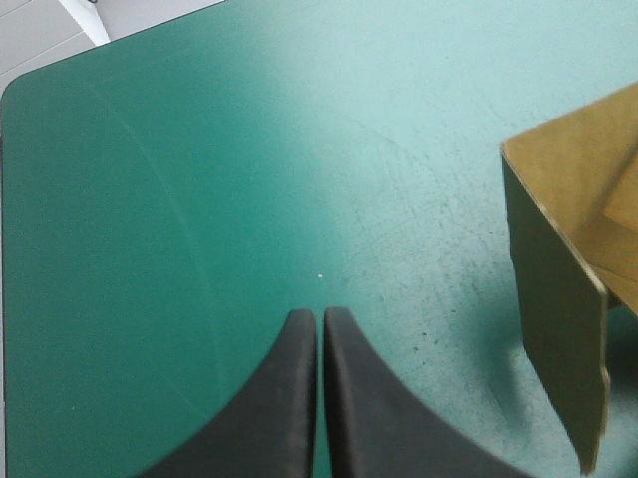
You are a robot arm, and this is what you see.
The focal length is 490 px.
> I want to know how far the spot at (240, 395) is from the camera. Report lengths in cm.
I'd estimate 8.0 cm.
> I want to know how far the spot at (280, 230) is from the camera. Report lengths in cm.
I'd estimate 44.1 cm.
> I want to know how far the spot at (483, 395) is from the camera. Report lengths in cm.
I'd estimate 37.0 cm.
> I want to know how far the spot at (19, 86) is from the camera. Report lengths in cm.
I'd estimate 55.7 cm.
